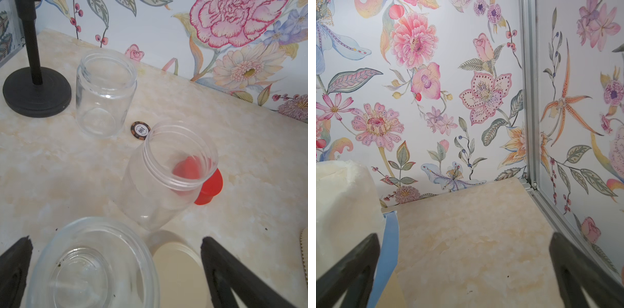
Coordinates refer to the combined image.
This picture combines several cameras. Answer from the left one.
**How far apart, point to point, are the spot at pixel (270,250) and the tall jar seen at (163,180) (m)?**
0.250

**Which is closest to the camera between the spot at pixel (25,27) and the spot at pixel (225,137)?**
spot at pixel (25,27)

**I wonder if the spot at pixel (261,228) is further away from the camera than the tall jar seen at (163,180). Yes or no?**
Yes.

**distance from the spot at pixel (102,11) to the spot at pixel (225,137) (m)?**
0.376

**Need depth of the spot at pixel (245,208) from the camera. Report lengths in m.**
0.323

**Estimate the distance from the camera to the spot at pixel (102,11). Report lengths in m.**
0.366

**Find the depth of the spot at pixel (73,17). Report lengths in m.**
0.372

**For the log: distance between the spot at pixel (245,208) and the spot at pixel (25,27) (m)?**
0.412

